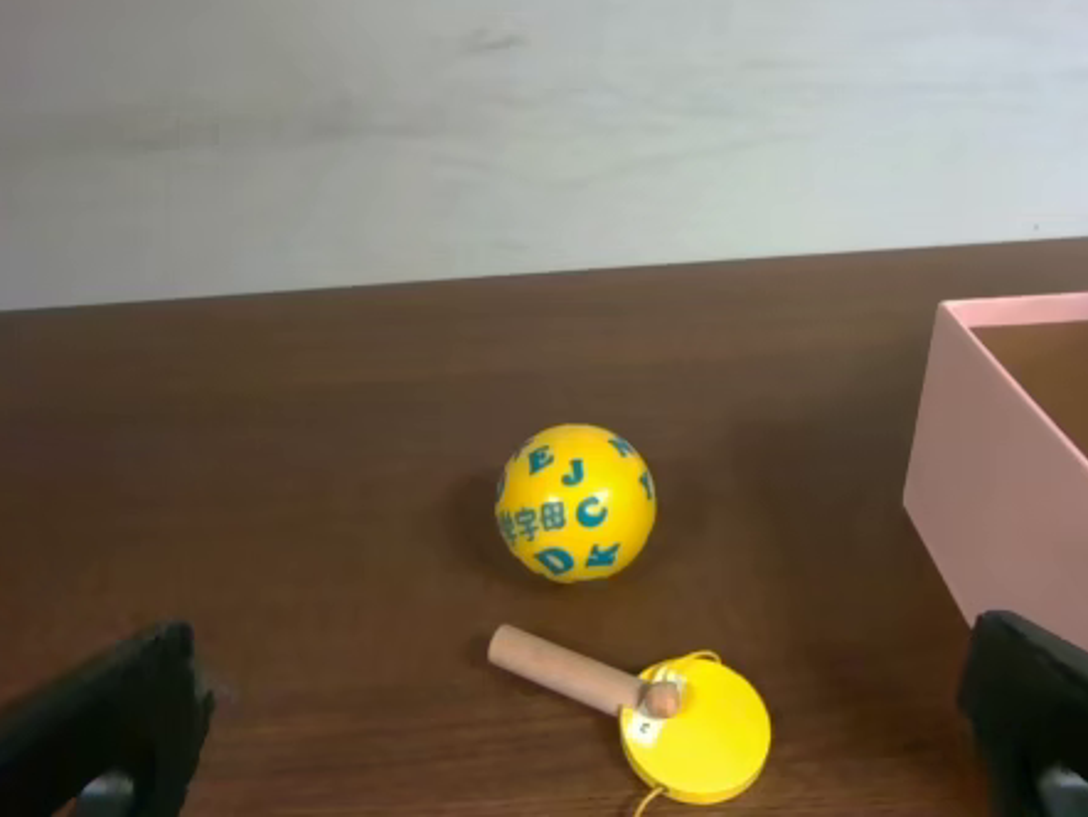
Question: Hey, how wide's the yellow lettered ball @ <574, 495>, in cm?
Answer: 6.5

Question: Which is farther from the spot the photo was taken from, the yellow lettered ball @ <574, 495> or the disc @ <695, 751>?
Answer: yellow lettered ball

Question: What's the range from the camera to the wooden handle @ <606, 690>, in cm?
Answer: 27.4

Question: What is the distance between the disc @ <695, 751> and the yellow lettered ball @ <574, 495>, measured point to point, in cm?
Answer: 10.5

